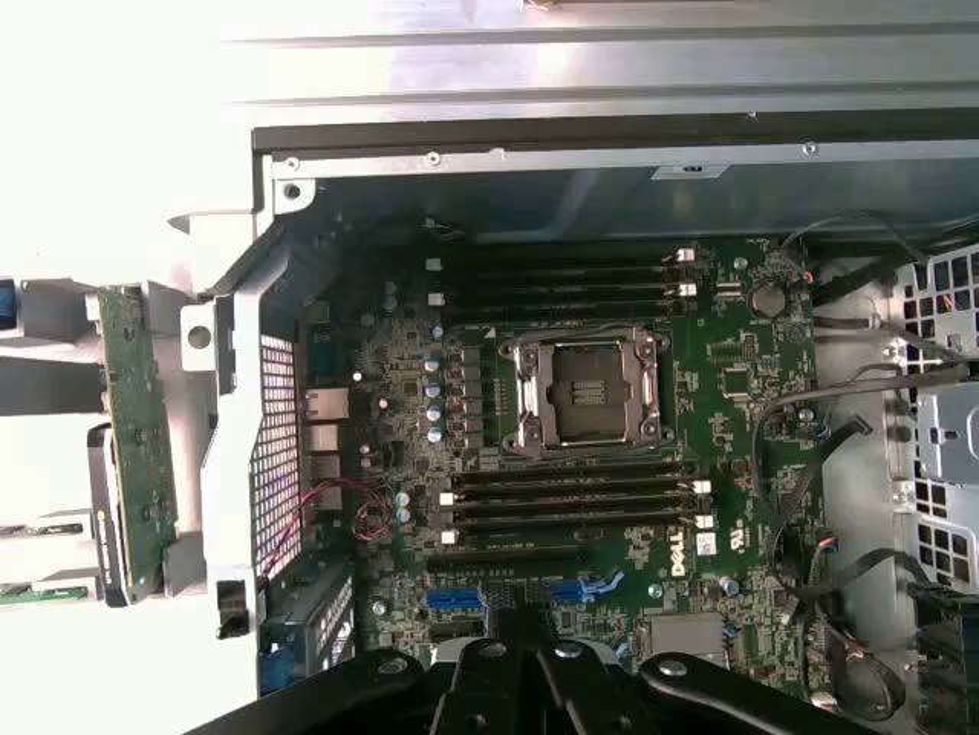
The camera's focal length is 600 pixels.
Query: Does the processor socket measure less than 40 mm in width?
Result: no
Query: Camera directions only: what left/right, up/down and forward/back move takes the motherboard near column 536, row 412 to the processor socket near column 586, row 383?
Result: right by 31 mm, up by 17 mm and forward by 5 mm
